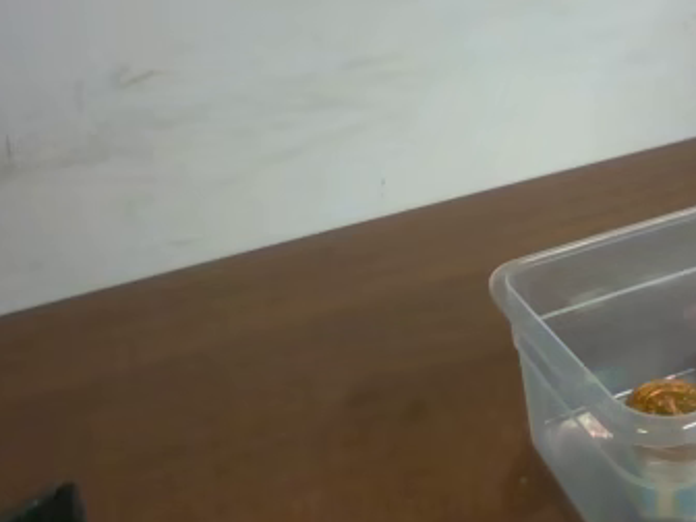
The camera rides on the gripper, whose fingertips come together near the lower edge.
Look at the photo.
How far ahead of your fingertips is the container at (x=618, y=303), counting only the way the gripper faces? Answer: roughly 24.4 centimeters
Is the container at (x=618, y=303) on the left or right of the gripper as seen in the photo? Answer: right
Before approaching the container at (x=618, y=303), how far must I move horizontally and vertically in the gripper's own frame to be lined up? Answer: right: 10.5 centimeters, down: 9.7 centimeters
